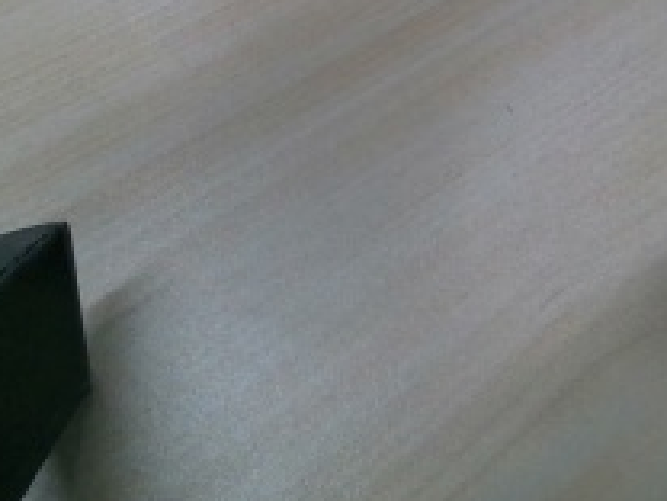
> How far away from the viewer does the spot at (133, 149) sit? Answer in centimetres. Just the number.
12.0
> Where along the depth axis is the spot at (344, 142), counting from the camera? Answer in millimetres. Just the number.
121
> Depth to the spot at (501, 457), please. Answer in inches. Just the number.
4.0
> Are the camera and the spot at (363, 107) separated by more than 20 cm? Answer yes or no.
No.
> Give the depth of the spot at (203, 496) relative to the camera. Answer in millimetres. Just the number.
101
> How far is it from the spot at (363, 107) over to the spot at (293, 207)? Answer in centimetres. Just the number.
2.3
